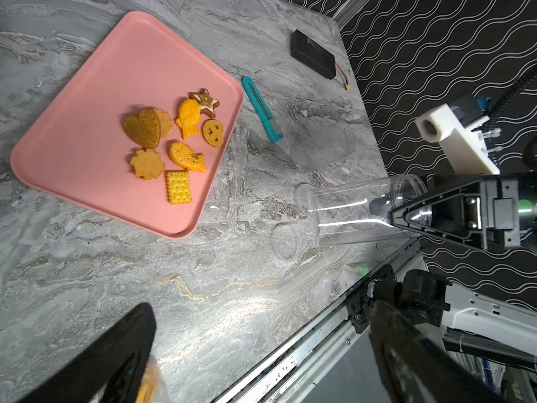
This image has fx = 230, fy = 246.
Should the hand be moved left or right to match up with the pink tray at column 73, row 153? Answer: left
How far is the pink tray at column 73, row 153 beyond where the jaws currently end, along the gripper axis, in inches? Answer: 8.3
Robot self-check: advance 38 inches in gripper direction; still short of the teal utility knife at column 274, row 132? Answer: no
If I wanted my jaws lined up with the teal utility knife at column 274, row 132, how far would I slide sideways, in inches? Positive means right. Answer: +0.9
